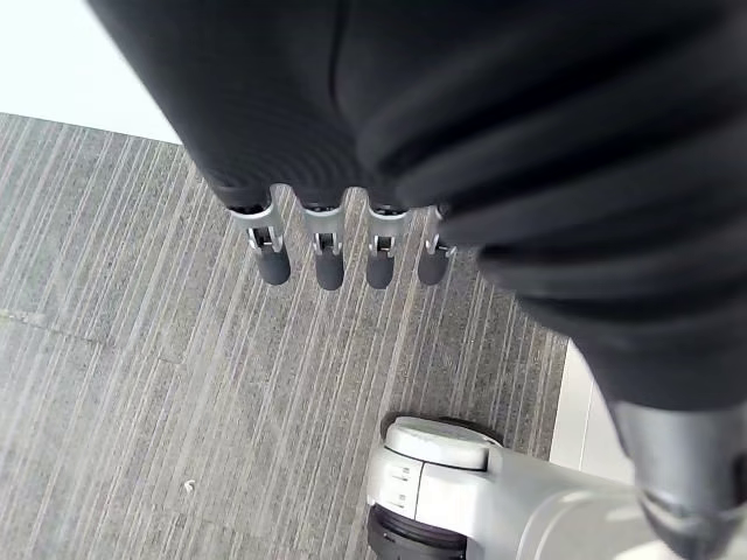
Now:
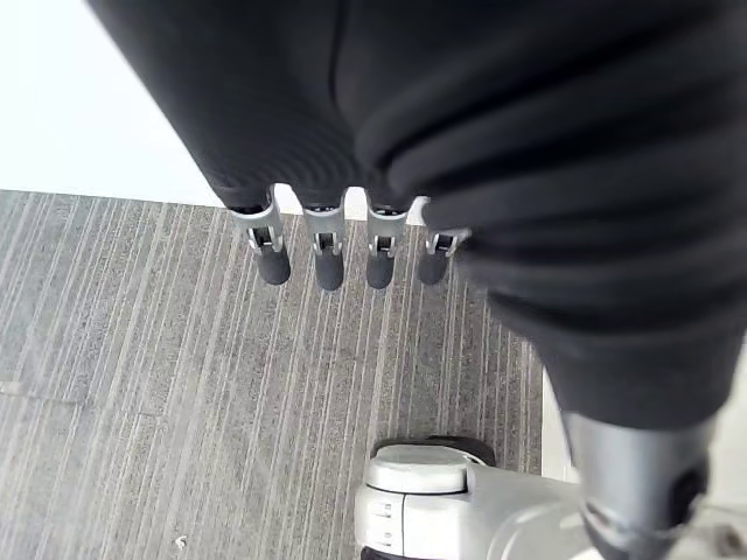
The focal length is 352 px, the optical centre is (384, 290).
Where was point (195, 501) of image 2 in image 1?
[206, 448]
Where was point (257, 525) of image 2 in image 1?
[264, 478]
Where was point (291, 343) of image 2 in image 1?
[313, 307]
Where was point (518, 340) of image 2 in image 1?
[544, 330]
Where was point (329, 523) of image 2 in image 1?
[333, 485]
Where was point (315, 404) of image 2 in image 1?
[332, 370]
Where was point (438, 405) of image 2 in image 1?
[454, 385]
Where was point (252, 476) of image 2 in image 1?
[263, 432]
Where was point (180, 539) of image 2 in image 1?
[188, 483]
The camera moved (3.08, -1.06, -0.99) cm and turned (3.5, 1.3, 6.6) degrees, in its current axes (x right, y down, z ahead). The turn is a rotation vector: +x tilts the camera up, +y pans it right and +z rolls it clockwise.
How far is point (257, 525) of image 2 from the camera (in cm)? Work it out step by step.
Same point in image 1: (264, 478)
Lens distortion: small
With the camera's turn undone = (264, 478) rotated by (-3.5, -1.3, -6.6) degrees = (275, 522)
Shift in x = 275 - 257 = 18 px
Pixels from centre = 275 - 384 = -109 px
Depth = (focal length * move right - pixels from centre * move ahead) / shift = (352 * 3.08 - (-109) * (-0.99)) / 18 = (1084.16 - 107.91) / 18 = 976.25 / 18 = 54.2 cm
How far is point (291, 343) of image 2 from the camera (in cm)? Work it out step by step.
Same point in image 1: (313, 307)
Lens distortion: small
With the camera's turn undone = (313, 307) rotated by (-3.5, -1.3, -6.6) degrees = (308, 337)
Shift in x = 308 - 291 = 17 px
Pixels from centre = 308 - 384 = -76 px
Depth = (focal length * move right - pixels from centre * move ahead) / shift = (352 * 3.08 - (-76) * (-0.99)) / 17 = (1084.16 - 75.24) / 17 = 1008.92 / 17 = 59.3 cm
